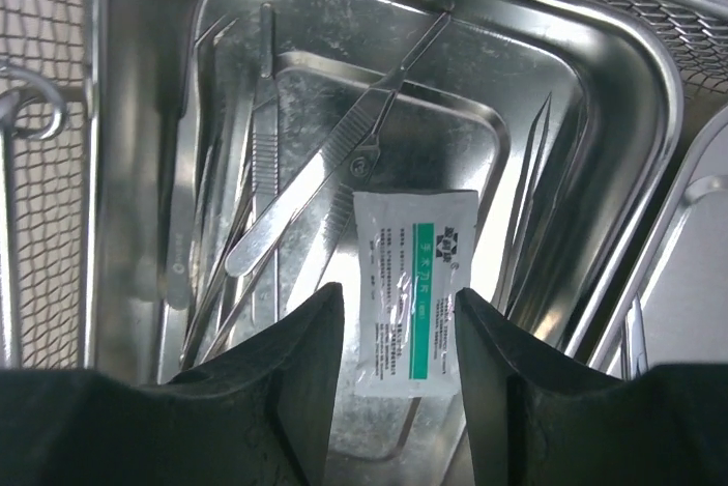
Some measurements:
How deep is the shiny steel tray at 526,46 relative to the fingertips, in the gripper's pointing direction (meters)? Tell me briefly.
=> 0.071 m forward.
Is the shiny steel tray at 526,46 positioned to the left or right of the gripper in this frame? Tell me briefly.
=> Right, I think.
